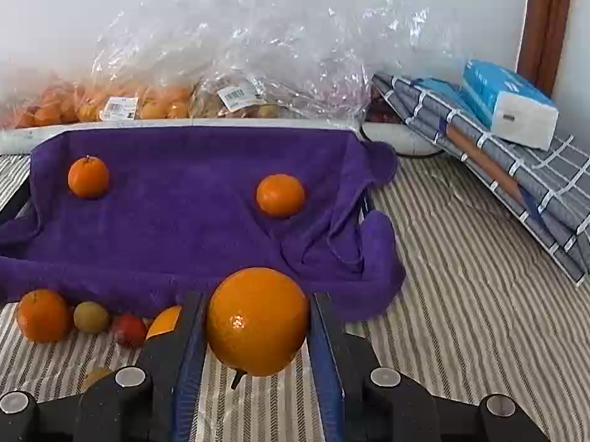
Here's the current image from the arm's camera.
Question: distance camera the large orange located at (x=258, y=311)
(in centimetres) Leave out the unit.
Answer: 10.2

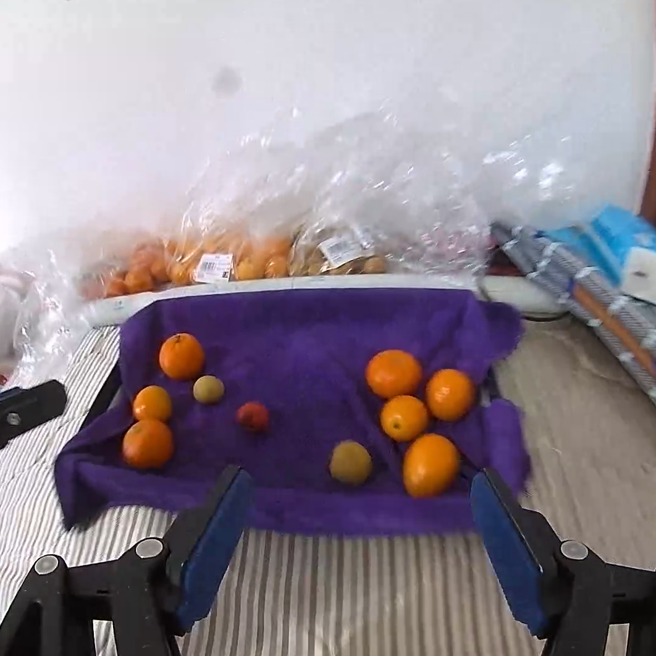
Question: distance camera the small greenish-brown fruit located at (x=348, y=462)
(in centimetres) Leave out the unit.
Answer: 23.9

